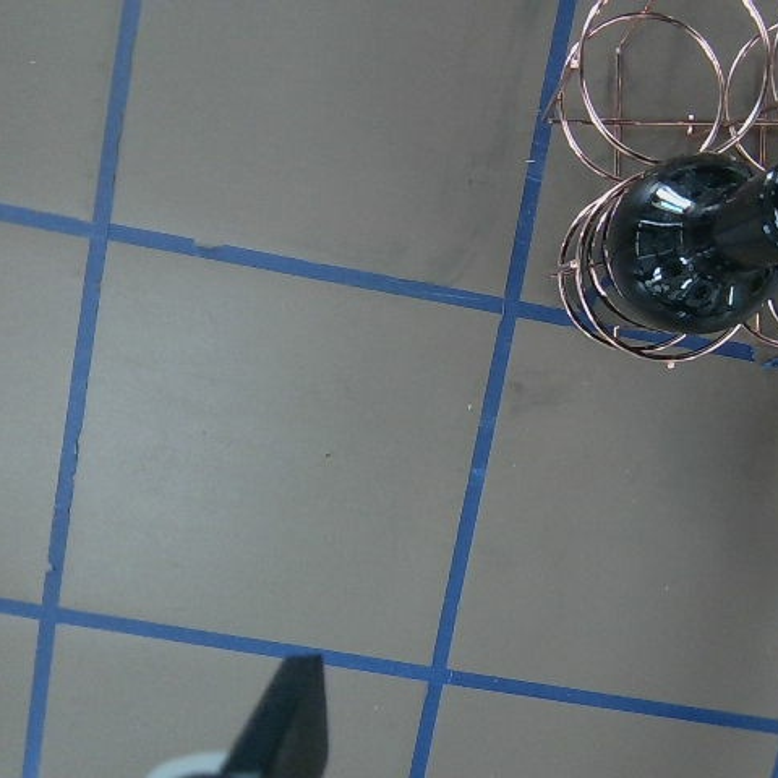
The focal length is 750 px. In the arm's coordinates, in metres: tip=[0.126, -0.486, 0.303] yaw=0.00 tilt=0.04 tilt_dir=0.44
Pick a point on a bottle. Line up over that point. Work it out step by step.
Bottle: pixel (704, 235)
Spot straight below the gripper: (495, 447)
Gap right in the image: about 0.068 m
Gap up in the image: about 0.104 m
Image right, in the arm's axes = (cos(yaw), sin(yaw)) = (cos(0.00), sin(0.00)) = (1.000, 0.000)
Image up, in the arm's axes = (-sin(yaw), cos(yaw)) = (0.000, 1.000)
Move = gap right * image right + gap up * image up = 0.068 * (1.000, 0.000) + 0.104 * (0.000, 1.000) = (0.068, 0.104) m
New position = tip + move = (0.126, -0.486) + (0.068, 0.104) = (0.194, -0.382) m
Distance to move = sqrt(0.068^2 + 0.104^2) = 0.124 m
Lined up before moving (within 0.02 m)? 0.124 >= 0.02, so no
